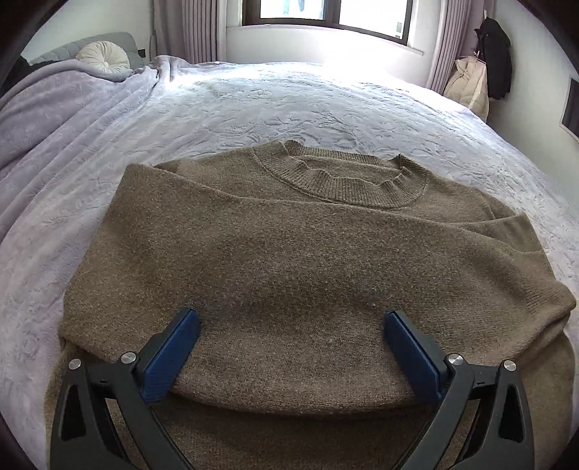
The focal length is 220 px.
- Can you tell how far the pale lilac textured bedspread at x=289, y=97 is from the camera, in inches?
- About 14.1 in.
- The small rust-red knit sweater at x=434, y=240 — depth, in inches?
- No small rust-red knit sweater visible.
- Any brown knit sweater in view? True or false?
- True.
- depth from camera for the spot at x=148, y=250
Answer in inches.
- About 4.8 in.
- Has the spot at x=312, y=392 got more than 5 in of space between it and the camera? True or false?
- False.
